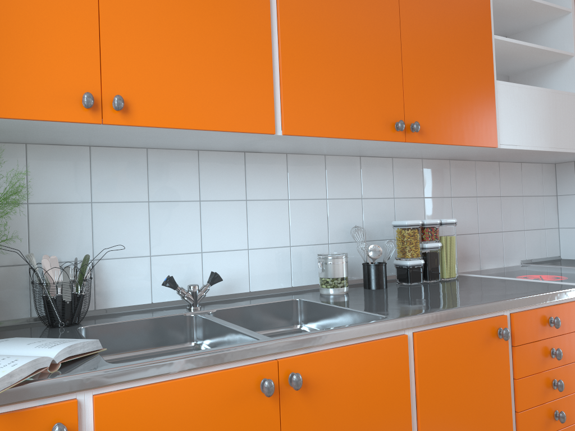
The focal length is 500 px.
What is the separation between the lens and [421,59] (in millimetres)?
1874

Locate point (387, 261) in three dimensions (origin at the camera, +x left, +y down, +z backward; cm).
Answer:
(-51, 23, -222)

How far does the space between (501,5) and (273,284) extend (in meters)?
1.66

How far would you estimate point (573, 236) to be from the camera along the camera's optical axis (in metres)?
2.79

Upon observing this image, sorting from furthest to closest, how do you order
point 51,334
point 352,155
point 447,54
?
point 352,155 > point 447,54 > point 51,334

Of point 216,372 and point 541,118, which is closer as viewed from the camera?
point 216,372

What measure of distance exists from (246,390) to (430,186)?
1.58 m

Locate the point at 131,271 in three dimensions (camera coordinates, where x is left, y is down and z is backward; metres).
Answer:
(0.47, 0.21, -1.67)

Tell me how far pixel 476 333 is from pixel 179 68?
117 centimetres

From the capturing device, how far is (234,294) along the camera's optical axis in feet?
6.06

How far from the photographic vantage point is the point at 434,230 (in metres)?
2.08

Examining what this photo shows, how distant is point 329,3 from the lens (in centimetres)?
167

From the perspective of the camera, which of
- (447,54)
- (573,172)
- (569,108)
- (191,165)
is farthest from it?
(573,172)

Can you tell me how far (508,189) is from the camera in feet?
8.71

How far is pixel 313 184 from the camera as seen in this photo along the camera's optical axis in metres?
2.04

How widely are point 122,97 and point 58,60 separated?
17 cm

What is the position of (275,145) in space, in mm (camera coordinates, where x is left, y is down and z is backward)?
(-12, -230, -1777)

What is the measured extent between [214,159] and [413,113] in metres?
0.75

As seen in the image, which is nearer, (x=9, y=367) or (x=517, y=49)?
(x=9, y=367)

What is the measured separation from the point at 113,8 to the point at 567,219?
2637mm

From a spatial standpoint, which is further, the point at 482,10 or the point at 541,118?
the point at 541,118

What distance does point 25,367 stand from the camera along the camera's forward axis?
906 millimetres

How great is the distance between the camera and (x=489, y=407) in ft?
4.97
